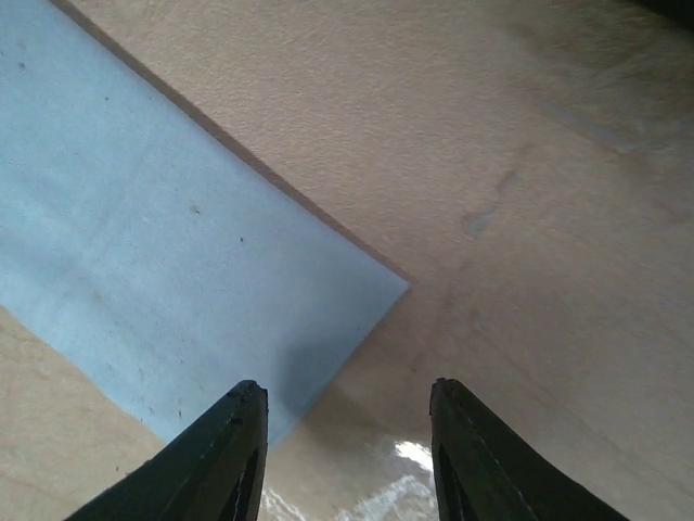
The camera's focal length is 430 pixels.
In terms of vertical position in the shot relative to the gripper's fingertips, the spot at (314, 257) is further up.
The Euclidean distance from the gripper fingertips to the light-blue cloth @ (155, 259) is 6 cm.
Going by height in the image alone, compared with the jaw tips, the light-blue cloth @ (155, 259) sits higher.
